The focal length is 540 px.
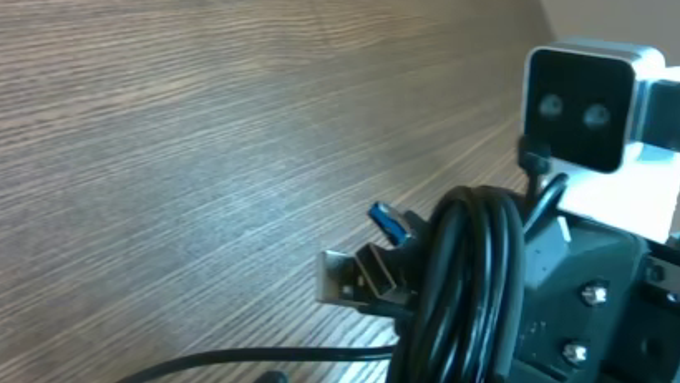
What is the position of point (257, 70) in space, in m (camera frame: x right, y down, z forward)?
(-0.052, -0.077, 0.354)

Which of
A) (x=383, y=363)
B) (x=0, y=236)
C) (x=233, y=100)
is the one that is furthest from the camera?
(x=383, y=363)

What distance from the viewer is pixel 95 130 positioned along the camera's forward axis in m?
0.275

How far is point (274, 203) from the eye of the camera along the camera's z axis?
1.100 ft

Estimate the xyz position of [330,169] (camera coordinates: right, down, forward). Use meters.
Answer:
(-0.005, -0.015, 0.375)

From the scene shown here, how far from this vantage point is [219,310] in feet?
0.955

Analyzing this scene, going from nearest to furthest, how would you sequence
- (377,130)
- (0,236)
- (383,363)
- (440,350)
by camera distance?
1. (440,350)
2. (0,236)
3. (383,363)
4. (377,130)

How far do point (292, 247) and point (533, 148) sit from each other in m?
0.181

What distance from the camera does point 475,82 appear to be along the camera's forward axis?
54.8 centimetres

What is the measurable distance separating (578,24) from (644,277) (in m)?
0.653

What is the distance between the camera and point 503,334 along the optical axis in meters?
0.100

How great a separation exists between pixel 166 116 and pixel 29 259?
10.1 centimetres

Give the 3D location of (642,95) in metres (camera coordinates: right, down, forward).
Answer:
(0.100, -0.032, 0.169)

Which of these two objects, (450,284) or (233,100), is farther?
(233,100)

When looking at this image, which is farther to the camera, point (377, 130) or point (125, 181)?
point (377, 130)

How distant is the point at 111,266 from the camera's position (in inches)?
10.32

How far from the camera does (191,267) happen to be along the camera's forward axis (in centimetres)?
28.8

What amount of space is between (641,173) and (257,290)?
0.210 m

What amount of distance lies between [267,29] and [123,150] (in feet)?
0.454

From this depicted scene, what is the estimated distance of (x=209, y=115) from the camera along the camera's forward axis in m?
0.321

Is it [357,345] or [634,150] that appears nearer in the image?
[634,150]

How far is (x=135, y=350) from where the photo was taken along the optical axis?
258 mm

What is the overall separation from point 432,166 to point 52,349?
0.311 metres
